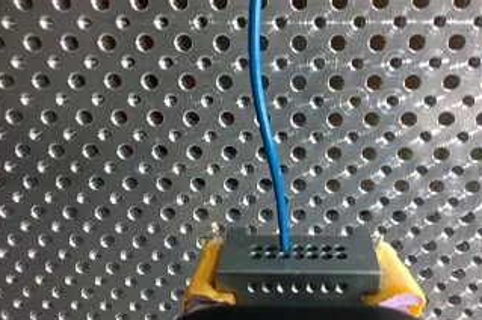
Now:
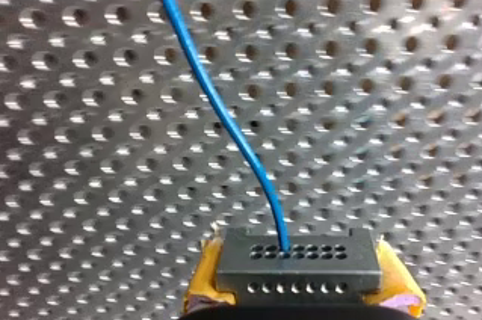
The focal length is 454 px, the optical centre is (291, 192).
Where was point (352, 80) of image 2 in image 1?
out of view
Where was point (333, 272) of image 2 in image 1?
moved
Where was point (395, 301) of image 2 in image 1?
on the gripper
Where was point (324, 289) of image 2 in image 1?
moved
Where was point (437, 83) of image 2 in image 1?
out of view
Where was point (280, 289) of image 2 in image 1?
moved
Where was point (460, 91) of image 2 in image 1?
out of view
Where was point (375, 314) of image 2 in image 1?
on the gripper
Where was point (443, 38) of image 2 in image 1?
out of view
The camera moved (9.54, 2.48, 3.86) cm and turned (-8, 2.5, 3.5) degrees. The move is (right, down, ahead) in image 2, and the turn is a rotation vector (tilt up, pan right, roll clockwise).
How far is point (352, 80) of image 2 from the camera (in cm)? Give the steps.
In image 1: out of view, so can't triangulate
Estimated depth: about 23.6 cm
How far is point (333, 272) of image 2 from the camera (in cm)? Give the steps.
In image 1: it moved, so can't triangulate
Estimated depth: about 11.1 cm
